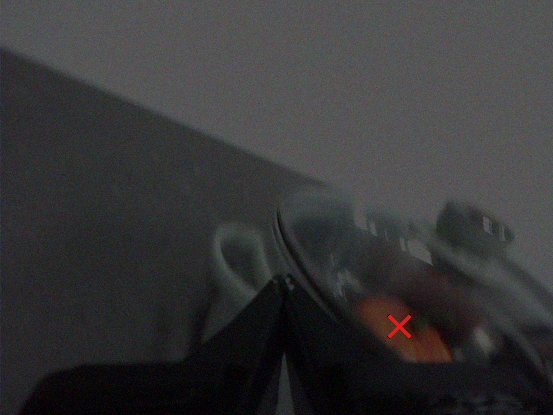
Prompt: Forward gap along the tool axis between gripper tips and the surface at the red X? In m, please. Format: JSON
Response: {"result_m": 0.120}

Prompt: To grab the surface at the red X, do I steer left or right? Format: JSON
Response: {"result": "right"}

